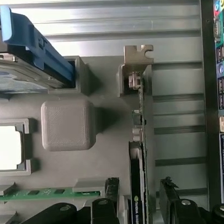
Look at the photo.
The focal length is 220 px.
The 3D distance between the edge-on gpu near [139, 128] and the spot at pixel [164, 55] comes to one hundred twenty-two millimetres.
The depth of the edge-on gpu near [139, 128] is one hundred eighty-nine millimetres.
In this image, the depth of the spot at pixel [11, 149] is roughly two hundred fifty-one millimetres.
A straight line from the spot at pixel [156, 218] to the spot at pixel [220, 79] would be one hundred eighty-five millimetres long.
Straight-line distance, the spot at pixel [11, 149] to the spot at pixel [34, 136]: twenty-seven millimetres.
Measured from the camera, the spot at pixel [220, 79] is two hundred thirty-six millimetres away.
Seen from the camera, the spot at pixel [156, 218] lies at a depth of two hundred sixty-two millimetres.
